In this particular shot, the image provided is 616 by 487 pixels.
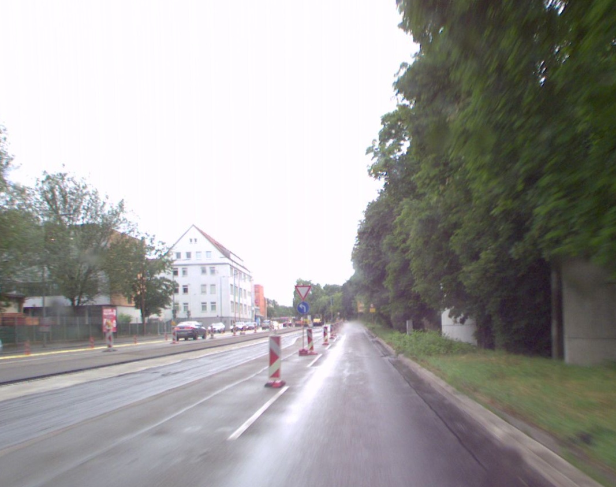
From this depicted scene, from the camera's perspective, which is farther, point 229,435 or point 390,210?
point 390,210

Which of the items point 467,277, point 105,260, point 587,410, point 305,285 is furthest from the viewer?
point 105,260

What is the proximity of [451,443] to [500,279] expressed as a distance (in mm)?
14682

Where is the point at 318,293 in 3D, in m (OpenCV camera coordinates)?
(0.62, 2.39, 26.80)

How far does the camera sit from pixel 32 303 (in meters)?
77.0

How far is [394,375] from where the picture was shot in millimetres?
15122

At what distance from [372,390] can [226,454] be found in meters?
6.17

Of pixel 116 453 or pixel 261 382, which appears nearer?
pixel 116 453

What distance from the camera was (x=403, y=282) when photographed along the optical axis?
3923cm

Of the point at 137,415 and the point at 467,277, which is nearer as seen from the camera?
the point at 137,415

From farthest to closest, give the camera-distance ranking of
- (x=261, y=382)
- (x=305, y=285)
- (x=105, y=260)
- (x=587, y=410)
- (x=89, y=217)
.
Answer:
(x=89, y=217)
(x=105, y=260)
(x=305, y=285)
(x=261, y=382)
(x=587, y=410)

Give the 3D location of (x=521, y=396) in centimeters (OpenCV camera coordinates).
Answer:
(332, 232, 821)

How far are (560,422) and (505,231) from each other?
10.3m

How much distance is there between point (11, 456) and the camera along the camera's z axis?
662 centimetres

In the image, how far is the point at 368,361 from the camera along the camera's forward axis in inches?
803

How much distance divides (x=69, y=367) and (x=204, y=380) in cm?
655

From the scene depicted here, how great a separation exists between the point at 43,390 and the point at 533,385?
11195 mm

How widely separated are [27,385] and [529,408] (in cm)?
1268

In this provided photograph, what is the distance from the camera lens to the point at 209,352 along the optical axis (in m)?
29.6

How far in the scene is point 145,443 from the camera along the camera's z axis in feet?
23.3

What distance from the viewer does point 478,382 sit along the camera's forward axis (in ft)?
34.8

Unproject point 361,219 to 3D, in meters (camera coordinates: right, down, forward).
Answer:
(5.33, -2.13, 54.76)

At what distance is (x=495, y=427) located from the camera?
706 centimetres
